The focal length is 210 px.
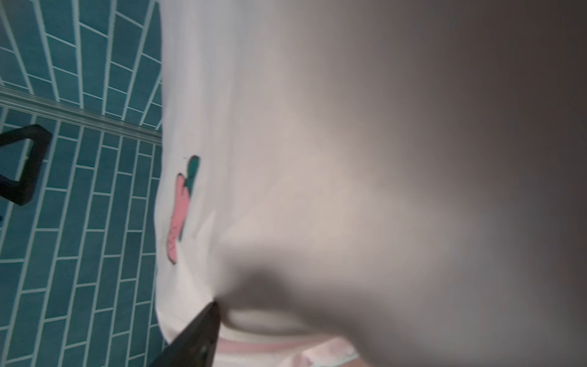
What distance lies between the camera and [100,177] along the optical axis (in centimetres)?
55.3

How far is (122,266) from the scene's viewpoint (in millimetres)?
559

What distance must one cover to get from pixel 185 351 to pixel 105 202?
67.8 centimetres

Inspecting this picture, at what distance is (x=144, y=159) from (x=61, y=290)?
0.350 meters

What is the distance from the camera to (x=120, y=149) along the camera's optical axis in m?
0.590

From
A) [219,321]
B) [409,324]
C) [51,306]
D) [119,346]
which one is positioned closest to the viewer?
[409,324]

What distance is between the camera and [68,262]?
0.495m

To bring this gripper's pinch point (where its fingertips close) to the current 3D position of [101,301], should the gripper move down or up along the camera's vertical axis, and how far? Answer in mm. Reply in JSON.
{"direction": "down", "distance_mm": 220}

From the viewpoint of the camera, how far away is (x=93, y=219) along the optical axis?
21.02 inches

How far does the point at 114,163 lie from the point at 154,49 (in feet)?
1.145

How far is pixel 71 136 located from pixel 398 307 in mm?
776

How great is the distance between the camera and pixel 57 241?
0.487m

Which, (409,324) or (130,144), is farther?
(130,144)

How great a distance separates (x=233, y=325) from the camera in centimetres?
9.2

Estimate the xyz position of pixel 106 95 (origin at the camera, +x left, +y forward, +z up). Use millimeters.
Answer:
(455, 499, 208)

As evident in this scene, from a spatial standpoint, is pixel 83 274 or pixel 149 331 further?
pixel 149 331

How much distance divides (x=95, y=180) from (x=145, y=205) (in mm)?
127

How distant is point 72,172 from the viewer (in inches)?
20.47

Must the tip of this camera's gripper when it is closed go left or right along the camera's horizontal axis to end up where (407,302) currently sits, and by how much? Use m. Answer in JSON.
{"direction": "right", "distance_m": 0.039}

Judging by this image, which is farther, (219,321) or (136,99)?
(136,99)

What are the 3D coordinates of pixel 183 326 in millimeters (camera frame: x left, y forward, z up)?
(72, 133, -84)

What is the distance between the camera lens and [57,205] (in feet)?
1.622

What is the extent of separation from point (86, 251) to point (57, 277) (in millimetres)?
66

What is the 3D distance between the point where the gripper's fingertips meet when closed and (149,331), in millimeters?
712

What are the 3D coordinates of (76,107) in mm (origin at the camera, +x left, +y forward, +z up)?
(558, 528, 191)

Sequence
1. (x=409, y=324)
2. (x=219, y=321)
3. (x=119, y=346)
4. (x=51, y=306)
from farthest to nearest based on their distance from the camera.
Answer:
1. (x=119, y=346)
2. (x=51, y=306)
3. (x=219, y=321)
4. (x=409, y=324)

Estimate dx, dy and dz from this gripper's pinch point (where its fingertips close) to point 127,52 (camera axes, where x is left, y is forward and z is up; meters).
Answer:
(0.320, 0.300, 0.293)
